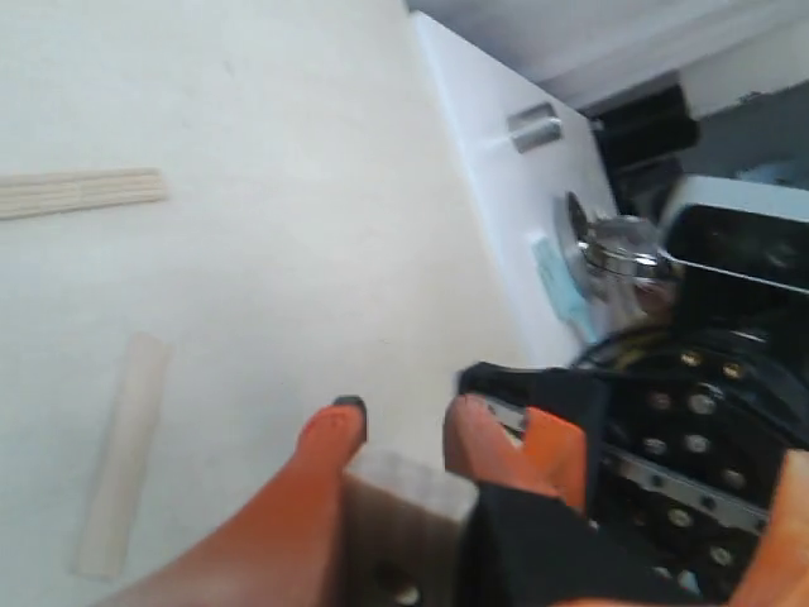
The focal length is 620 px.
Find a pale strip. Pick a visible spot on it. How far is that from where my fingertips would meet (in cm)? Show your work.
Where the fingertips would meet: pixel (411, 441), depth: about 12.0 cm
Pale strip: pixel (105, 538), depth: about 26.1 cm
Ahead = object depth - fingertip depth = 26.1 - 12.0 = 14.1 cm
Right of the fingertips: about -12.5 cm
Down from the fingertips: about 7.7 cm
Straight-line distance = sqrt(ahead^2 + right^2 + down^2) = sqrt(14.1^2 + (-12.5)^2 + 7.7^2) = 20.4 cm
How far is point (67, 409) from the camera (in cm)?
26.8
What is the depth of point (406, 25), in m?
0.802
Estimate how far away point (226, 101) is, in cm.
43.5
